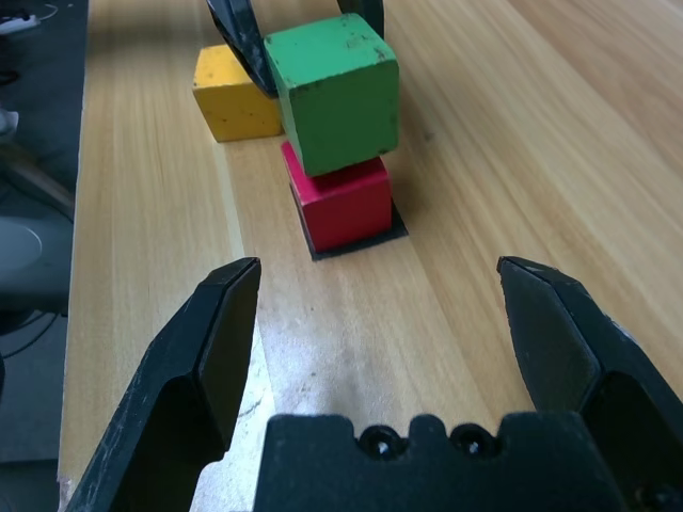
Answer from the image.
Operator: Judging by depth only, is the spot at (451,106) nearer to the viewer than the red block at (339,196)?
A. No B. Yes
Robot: A. No
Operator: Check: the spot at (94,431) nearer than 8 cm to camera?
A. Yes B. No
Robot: B. No
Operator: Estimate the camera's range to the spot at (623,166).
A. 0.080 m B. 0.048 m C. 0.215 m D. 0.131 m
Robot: C. 0.215 m
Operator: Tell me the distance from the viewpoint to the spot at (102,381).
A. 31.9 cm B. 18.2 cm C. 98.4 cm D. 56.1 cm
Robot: B. 18.2 cm
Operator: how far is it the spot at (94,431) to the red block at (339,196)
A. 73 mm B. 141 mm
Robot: B. 141 mm
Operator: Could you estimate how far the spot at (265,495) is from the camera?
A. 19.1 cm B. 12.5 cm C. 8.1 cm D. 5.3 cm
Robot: D. 5.3 cm
